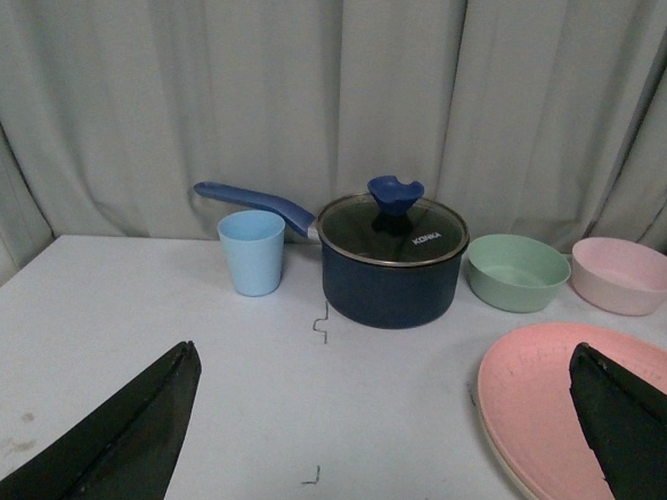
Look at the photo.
The actual distance between the spot at pixel (91,270) and the spot at pixel (522,424) is close to 21 inches.
Going straight from the spot at pixel (429,188) to the spot at pixel (651,468) covers 20 inches.
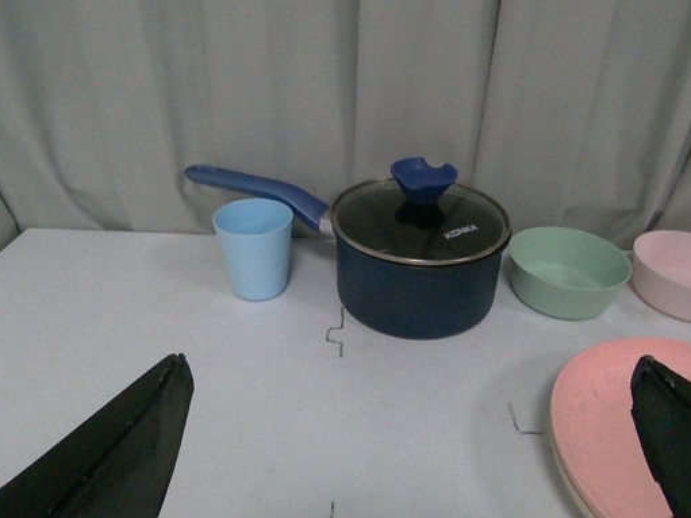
The actual distance between the cream-beige plate at (574,486) and the spot at pixel (70,467) is close to 14 inches.
Going straight from the spot at pixel (258,352) to the spot at pixel (533,281) covers 11 inches.
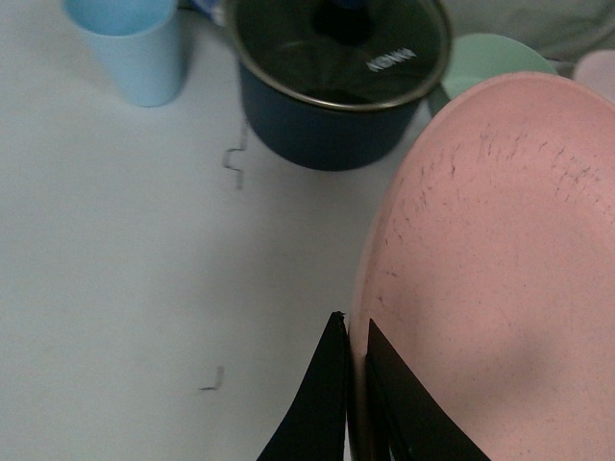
The actual distance between the blue cup at (130,48) and the pink plate at (500,269) is close to 11 inches.
Going straight from the spot at pixel (542,233) to the spot at pixel (61,374) covers 12 inches.
